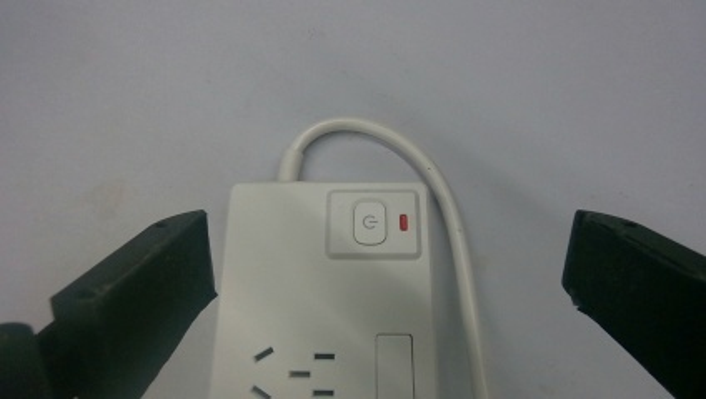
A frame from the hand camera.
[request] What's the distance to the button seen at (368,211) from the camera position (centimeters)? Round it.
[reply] 15 cm
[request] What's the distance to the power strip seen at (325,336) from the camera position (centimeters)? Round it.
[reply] 14 cm
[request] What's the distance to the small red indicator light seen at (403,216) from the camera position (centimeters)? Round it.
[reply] 15 cm
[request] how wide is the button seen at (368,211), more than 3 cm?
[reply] Nope
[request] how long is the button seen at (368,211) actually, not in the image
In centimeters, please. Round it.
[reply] 2 cm
